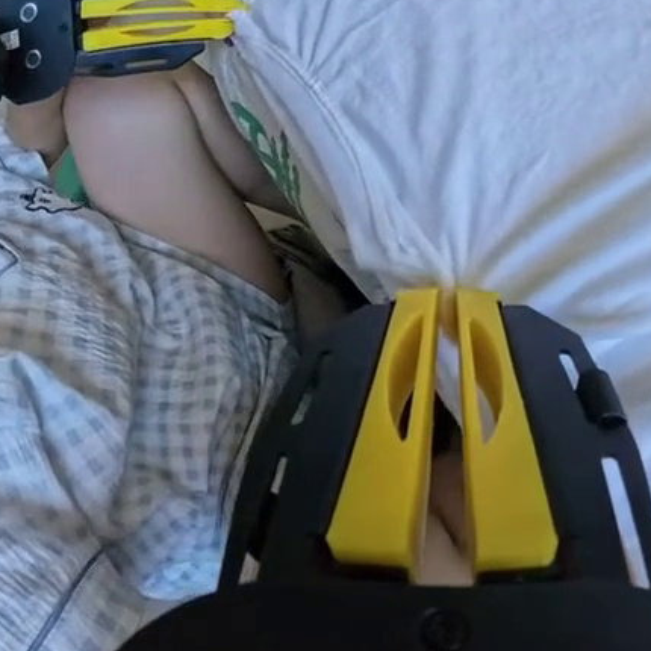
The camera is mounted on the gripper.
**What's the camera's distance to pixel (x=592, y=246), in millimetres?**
Depth: 116 mm.

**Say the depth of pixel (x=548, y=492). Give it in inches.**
Estimated at 2.4 in.

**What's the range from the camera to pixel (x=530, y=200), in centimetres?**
It's roughly 13.3 cm from the lens.

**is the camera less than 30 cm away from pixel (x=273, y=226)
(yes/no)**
no

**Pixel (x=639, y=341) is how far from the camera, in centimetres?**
The depth is 11.1 cm.

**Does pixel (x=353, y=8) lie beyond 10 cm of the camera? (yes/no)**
yes

